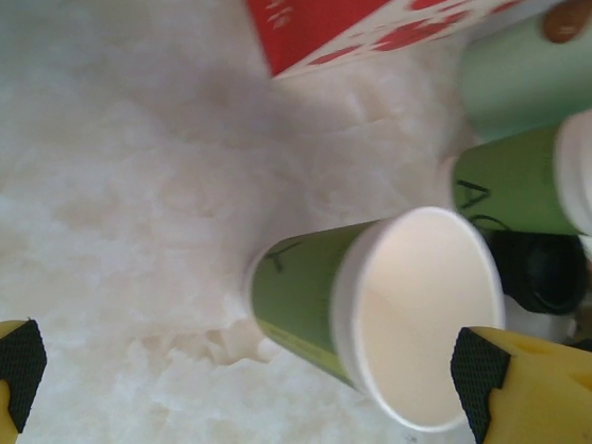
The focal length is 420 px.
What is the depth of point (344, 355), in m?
0.156
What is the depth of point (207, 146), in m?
0.248
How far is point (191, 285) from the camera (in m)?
0.234
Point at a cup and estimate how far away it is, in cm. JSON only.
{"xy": [354, 290], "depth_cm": 15.3}
